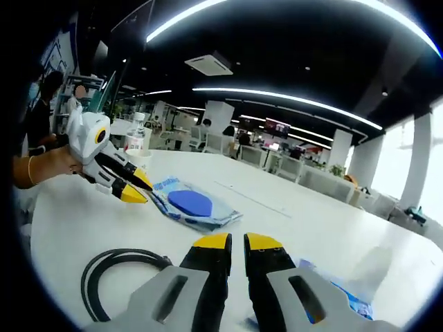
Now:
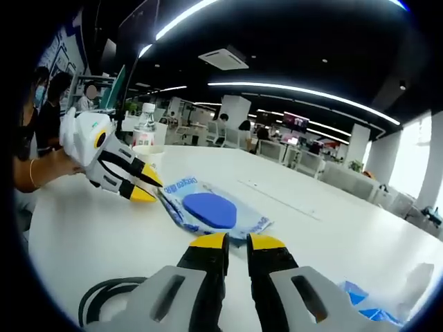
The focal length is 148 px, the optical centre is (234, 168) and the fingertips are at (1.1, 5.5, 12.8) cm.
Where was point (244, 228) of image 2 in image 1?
[217, 216]
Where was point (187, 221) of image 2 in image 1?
[171, 211]
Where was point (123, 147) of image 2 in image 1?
[118, 152]
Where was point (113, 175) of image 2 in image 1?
[107, 172]
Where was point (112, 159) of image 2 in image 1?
[107, 161]
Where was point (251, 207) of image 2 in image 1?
[225, 202]
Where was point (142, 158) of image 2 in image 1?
[133, 160]
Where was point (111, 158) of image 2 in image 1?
[107, 160]
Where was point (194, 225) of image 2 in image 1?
[177, 213]
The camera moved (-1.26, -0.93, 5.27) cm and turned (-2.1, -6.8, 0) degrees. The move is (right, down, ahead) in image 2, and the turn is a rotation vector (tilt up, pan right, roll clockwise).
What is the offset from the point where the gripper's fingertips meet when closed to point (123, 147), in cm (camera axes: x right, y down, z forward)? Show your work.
In image 1: (118, 152)
Lens distortion: too large to triangulate
Depth by eye ≈ 20.9 cm
Right of the camera ≈ -20.0 cm
Down from the camera ≈ -3.8 cm
From the fingertips = (right, down, depth) - fingertips = (-20.0, -3.8, 20.9) - (1.1, 5.5, 12.8) = (-21.1, -9.3, 8.1) cm
Between the fingers? no
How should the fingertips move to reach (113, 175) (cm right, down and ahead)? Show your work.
In image 1: (107, 172)
Lens distortion: too large to triangulate
Depth by eye ≈ 18.1 cm
Right of the camera ≈ -19.9 cm
Down from the camera ≈ 1.1 cm
From the fingertips = (right, down, depth) - fingertips = (-19.9, 1.1, 18.1) - (1.1, 5.5, 12.8) = (-21.0, -4.4, 5.3) cm
Between the fingers? no
